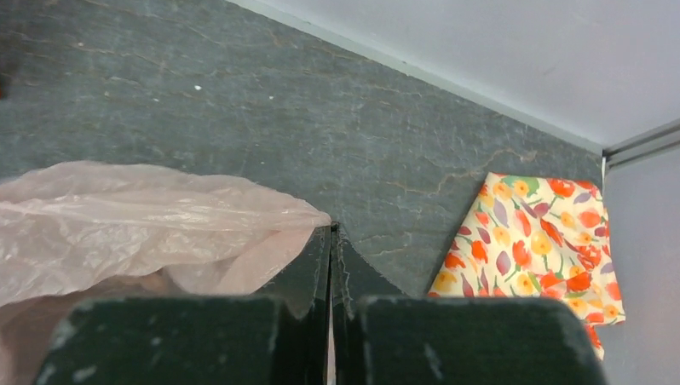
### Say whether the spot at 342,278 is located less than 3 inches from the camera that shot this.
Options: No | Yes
No

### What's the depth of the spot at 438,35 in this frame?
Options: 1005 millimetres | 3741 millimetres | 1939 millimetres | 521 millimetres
521 millimetres

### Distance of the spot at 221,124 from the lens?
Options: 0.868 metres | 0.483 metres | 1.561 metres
0.483 metres

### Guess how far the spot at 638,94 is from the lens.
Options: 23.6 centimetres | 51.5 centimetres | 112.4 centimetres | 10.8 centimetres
51.5 centimetres

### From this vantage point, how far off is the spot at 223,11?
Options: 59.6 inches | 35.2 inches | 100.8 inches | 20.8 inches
20.8 inches

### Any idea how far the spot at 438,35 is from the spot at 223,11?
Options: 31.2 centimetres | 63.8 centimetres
31.2 centimetres

